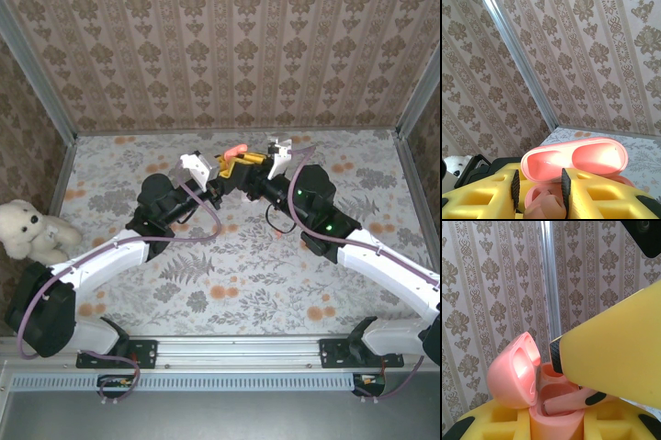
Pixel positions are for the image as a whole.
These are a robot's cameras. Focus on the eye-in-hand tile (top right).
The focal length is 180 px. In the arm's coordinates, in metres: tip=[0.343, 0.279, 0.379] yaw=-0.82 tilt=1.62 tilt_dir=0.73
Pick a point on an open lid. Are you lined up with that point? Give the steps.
Open lid: pixel (574, 157)
Where the gripper would land if lowered vertically: (551, 193)
Gap right in the picture ≈ 0.019 m
Gap up in the picture ≈ 0.010 m
Picture right, in the arm's axes = (cos(yaw), sin(yaw)) = (cos(-0.82), sin(-0.82)) = (0.682, -0.731)
Picture up, in the arm's axes = (-sin(yaw), cos(yaw)) = (0.731, 0.682)
Move = gap right × picture right + gap up × picture up = 0.019 × (0.682, -0.731) + 0.010 × (0.731, 0.682) = (0.020, -0.007) m
New position = tip + move = (0.343, 0.279) + (0.020, -0.007) = (0.363, 0.272) m
Length of the move = √(0.020² + (-0.007)²) = 0.021 m
Lined up (within 0.02 m)? 0.021 ≥ 0.02, so no
